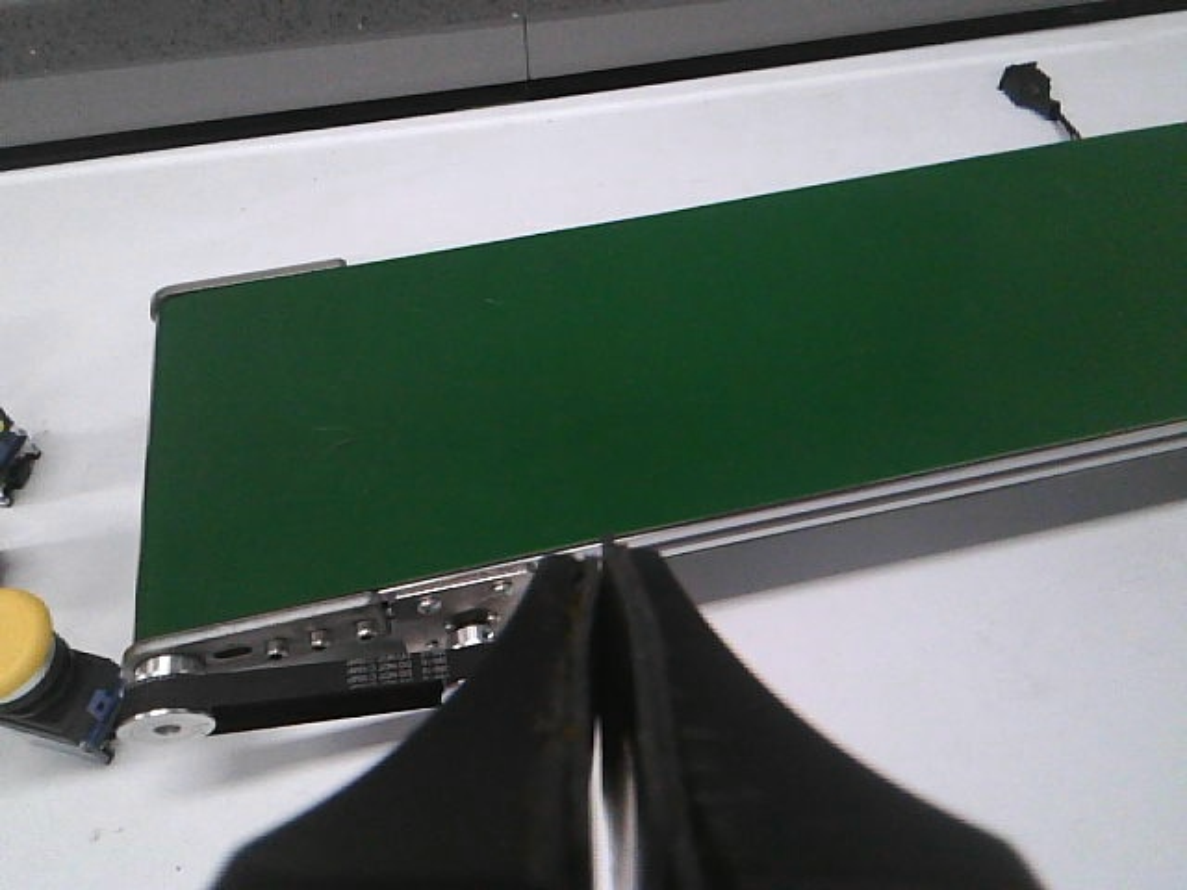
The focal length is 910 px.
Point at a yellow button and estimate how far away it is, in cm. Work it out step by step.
Location: (26, 625)
Edges: (26, 592), (26, 683)
Size in the image = 683 - 592 = 91 px
Physical size ≈ 2.9 cm
Depth = focal length × physical size / size in the image = 910 × 2.9 / 91 = 29.0 cm
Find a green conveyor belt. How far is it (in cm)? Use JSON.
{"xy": [455, 408], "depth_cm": 34.0}
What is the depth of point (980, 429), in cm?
33.1
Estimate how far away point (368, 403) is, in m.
0.34
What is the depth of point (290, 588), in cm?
29.9
